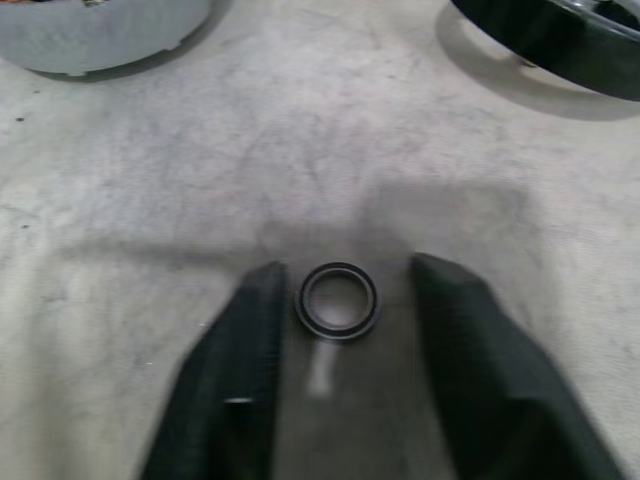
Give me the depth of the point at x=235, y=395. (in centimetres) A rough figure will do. Estimated at 6 centimetres.
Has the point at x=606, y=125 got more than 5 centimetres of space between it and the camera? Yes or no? yes
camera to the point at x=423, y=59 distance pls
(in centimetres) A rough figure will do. 14 centimetres or so.
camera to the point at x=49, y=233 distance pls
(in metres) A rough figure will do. I'd say 0.11 metres.
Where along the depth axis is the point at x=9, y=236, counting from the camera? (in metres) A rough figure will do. 0.11 metres or so.
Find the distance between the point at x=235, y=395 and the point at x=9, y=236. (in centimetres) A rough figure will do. Close to 9 centimetres.
